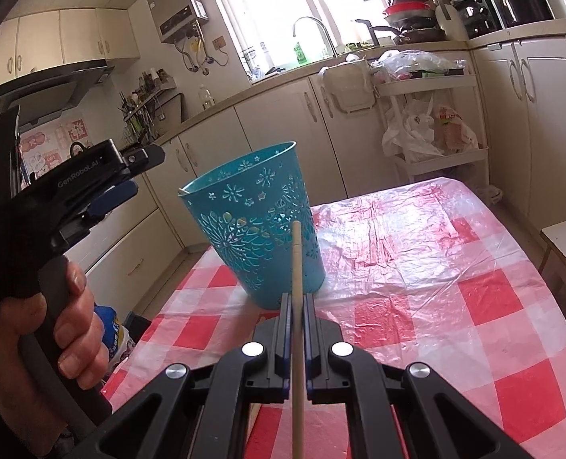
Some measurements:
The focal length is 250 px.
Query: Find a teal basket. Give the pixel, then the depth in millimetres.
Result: 256,229, 216 mm
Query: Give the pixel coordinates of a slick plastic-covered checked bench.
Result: 436,293
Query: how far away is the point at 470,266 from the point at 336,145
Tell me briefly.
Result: distance from the point at 336,145 to the point at 470,266 is roughly 914 mm
